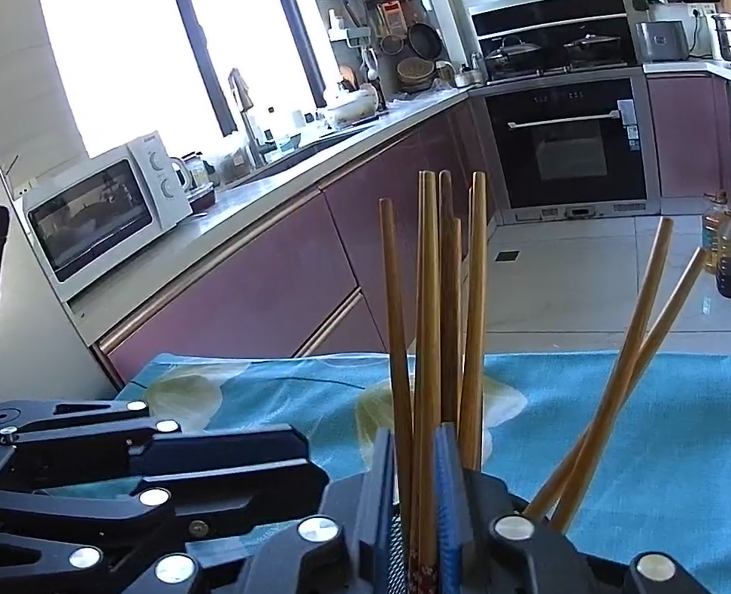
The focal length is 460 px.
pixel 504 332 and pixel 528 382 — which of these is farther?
pixel 504 332

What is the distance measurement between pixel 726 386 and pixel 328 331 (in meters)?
1.027

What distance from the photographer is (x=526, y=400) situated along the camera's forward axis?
309 mm

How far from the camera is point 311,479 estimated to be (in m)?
0.125

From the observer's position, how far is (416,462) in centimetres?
15.6

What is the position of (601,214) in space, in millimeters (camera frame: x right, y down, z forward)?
(1204, -445, 2144)

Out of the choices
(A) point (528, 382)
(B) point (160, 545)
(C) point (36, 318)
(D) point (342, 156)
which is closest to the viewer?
(B) point (160, 545)

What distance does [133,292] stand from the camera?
0.752m

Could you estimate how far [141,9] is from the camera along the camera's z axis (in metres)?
1.364

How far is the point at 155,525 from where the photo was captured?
0.095m

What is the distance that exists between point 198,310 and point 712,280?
1.755m

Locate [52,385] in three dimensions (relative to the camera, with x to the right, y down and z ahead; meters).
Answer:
(-0.438, 0.111, 0.525)

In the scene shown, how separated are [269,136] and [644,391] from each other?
170.4 centimetres

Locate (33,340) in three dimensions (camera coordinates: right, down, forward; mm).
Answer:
(-454, 48, 508)

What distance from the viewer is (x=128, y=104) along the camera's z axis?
1.373 meters

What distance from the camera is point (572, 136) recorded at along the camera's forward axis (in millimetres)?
2013

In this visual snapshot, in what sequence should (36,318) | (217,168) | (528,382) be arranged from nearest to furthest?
(528,382)
(36,318)
(217,168)

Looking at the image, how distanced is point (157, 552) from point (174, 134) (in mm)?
1749

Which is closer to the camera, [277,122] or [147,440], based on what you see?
[147,440]

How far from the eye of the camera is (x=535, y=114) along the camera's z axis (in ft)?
6.714

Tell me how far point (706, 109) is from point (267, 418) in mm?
2241

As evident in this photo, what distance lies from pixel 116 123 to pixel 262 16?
1055mm

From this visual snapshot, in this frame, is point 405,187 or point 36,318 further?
point 405,187
